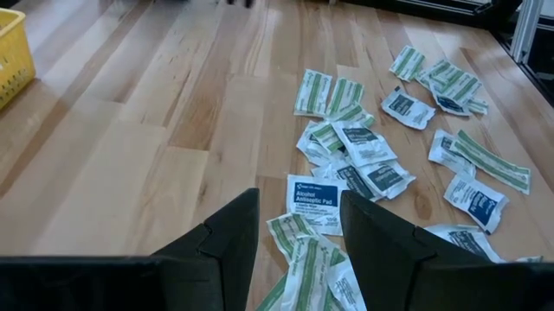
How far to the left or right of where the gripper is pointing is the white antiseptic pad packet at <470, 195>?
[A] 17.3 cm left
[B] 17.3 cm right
B
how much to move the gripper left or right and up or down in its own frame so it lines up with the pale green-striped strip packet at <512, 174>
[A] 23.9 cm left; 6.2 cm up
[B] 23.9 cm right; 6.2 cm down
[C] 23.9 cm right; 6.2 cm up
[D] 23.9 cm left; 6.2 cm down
B
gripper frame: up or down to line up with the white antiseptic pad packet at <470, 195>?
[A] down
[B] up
A
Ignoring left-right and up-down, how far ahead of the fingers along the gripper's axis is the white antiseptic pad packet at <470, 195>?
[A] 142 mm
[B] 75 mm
A
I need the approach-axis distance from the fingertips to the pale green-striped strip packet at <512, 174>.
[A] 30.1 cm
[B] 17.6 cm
B
